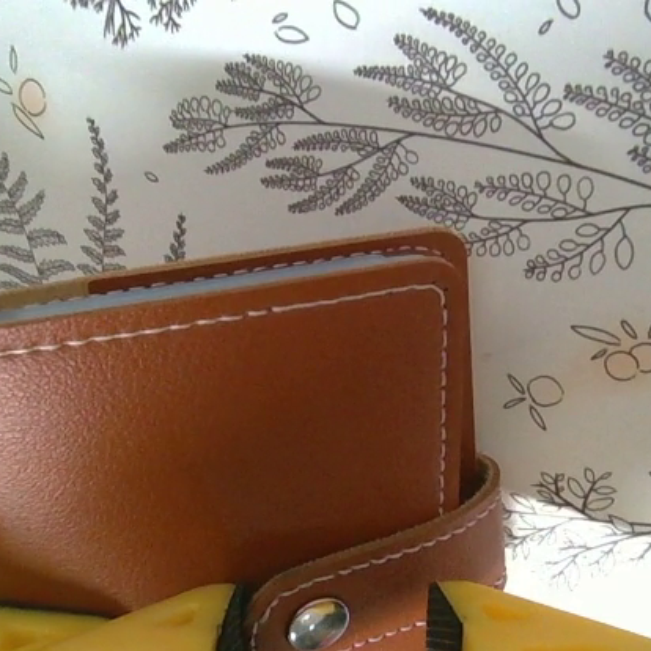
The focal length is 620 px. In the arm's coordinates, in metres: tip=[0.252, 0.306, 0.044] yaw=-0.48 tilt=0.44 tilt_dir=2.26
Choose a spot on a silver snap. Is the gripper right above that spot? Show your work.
Silver snap: at (318, 625)
Going straight down, the gripper lands at: (341, 610)
Error right in the picture ~ -0.002 m
Error up in the picture ~ 0.001 m
Picture right, in the arm's axes = (cos(yaw), sin(yaw)) = (cos(-0.48), sin(-0.48)) = (0.887, -0.462)
Picture up, in the arm's axes = (-sin(yaw), cos(yaw)) = (0.462, 0.887)
Move = error right * picture right + error up * picture up = -0.002 * (0.887, -0.462) + 0.001 * (0.462, 0.887) = (-0.001, 0.002) m
Goal = tip + move = (0.252, 0.306) + (-0.001, 0.002) = (0.251, 0.308) m
Distance to move = sqrt((-0.001)**2 + 0.002**2) = 0.002 m
Lined up (within 0.02 m)? 0.002 < 0.02, so yes
